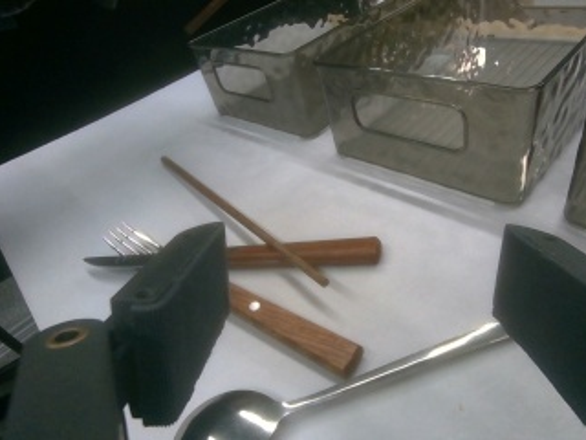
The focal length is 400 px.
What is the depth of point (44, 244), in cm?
31.8
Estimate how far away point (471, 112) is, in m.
0.214
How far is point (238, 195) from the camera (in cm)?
31.2
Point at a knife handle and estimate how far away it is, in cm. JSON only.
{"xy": [336, 352], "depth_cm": 18.2}
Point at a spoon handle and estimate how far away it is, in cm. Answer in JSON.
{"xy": [489, 334], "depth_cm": 18.3}
